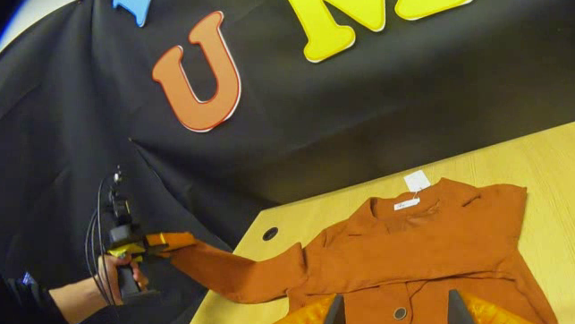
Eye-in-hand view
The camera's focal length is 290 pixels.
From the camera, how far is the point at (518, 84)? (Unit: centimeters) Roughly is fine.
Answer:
41 centimeters.
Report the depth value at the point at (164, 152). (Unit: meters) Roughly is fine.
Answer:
0.94 meters.
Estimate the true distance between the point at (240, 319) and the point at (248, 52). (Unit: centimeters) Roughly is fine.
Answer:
66 centimeters.
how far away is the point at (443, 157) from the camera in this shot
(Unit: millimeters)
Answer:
594 millimeters.
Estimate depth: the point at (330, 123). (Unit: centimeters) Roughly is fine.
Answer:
65 centimeters.
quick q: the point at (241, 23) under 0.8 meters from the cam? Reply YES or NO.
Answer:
YES.
